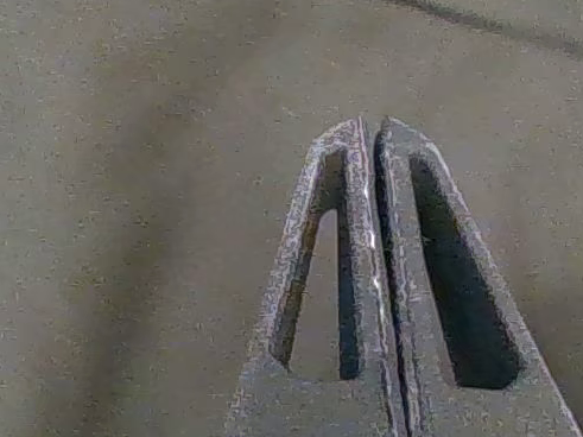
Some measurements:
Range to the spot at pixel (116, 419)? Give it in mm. That's 198 millimetres.
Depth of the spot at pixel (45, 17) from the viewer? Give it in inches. Around 7.1 inches.
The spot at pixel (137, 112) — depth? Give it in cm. It's roughly 19.8 centimetres from the lens.
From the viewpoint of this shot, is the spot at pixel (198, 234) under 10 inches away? Yes
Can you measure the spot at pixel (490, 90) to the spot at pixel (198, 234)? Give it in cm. Approximately 10.9 centimetres.
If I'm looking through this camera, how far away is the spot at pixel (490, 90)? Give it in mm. 250 millimetres from the camera.
